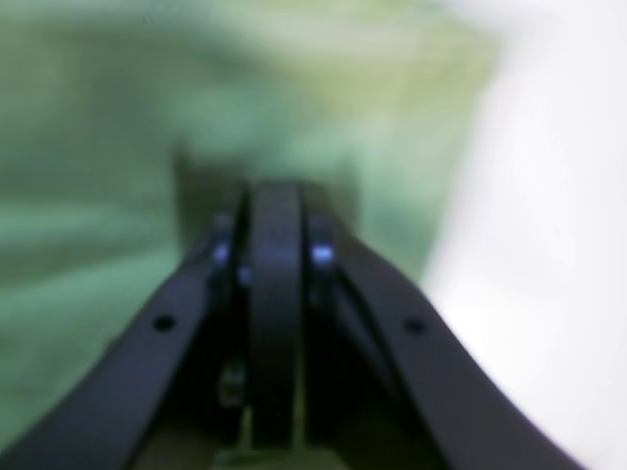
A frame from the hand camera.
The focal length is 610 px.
(1) What distance separates pixel (351, 123) from the camera? Report lengths in cm. Round it. Just the number.
Solution: 14
(2) So how far away from us is pixel (6, 176) in this picture? Report lengths in cm. Round it. Just the number.
Solution: 13
(3) Need depth of pixel (537, 51) from the camera. Report lengths in cm. Round it. Just the number.
Solution: 14
(4) Estimate the distance from the camera to pixel (448, 109). Report lengths in cm. Round it. Just the number.
Solution: 14
(5) Check: pixel (618, 320) nearer than 7.3 cm to camera? Yes or no?
Solution: no
(6) Tell me the distance between pixel (396, 172) and pixel (448, 109). Report lengths in cm. Round it. Just the number.
Solution: 2
